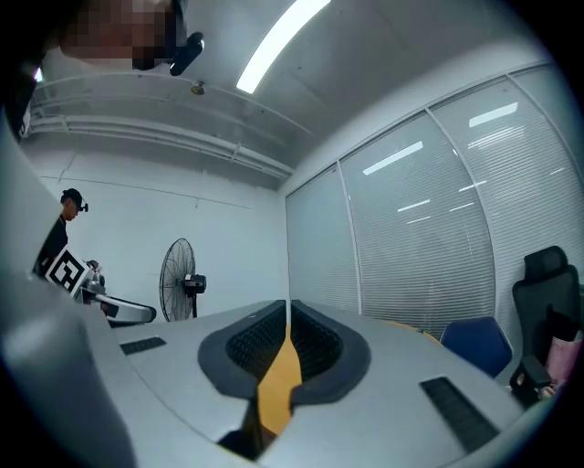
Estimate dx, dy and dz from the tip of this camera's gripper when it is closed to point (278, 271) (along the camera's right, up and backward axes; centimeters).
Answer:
(-19.7, -62.5, -214.5)

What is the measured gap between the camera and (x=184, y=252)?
1422 millimetres

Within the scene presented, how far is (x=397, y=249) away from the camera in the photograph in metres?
0.978

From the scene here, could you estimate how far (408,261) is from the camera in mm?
888

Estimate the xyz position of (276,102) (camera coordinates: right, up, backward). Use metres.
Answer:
(-0.245, 2.114, -1.778)

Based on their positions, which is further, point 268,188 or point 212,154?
point 268,188

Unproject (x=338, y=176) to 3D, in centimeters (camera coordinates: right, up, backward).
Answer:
(58.9, 68.3, -161.2)

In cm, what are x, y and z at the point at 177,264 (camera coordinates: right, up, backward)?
(-130.3, -38.1, -130.2)

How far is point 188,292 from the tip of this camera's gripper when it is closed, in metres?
1.352

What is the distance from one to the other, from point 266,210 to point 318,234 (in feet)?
3.987

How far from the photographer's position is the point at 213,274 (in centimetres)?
173.7

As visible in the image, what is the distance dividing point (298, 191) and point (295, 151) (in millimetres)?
946

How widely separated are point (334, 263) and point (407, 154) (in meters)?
1.337

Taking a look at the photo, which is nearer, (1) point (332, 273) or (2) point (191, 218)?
(1) point (332, 273)

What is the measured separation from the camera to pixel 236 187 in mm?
2365

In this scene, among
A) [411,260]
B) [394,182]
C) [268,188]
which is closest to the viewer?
[411,260]

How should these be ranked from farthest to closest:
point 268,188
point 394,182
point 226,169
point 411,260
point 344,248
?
point 268,188, point 226,169, point 344,248, point 394,182, point 411,260

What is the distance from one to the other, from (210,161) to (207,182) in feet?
1.606

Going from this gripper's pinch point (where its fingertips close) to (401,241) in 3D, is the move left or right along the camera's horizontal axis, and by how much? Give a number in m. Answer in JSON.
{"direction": "right", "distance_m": 0.916}

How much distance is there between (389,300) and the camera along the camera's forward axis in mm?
949

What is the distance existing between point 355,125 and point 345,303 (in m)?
2.119

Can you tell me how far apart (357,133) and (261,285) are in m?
2.484

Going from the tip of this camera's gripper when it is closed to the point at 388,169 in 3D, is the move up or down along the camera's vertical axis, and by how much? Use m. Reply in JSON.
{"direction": "up", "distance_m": 0.646}

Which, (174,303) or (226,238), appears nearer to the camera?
(174,303)

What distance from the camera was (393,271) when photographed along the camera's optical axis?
973 millimetres

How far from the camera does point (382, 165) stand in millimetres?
1146

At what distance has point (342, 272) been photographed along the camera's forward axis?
1386 mm
